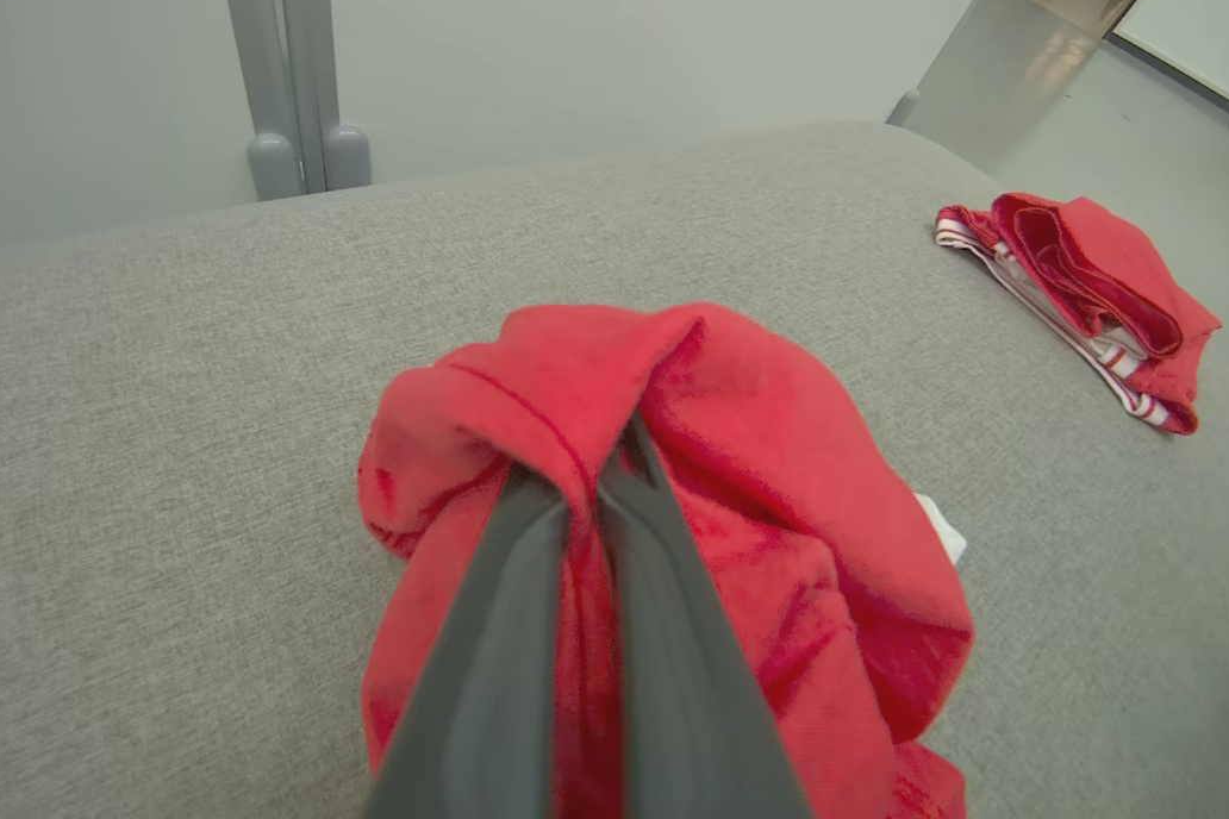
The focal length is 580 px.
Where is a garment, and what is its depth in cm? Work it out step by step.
Position in the image: (1068, 255)
Edge pixels: (996, 198), (1196, 377)
Size in the image = sqrt((1196 - 996)^2 + (377 - 198)^2) = 268 px
Real size ≈ 15.5 cm
Depth = focal length * real size / size in the image = 580 * 15.5 / 268 = 33.5 cm
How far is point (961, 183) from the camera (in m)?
0.485
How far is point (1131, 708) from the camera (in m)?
0.210
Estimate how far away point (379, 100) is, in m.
0.552
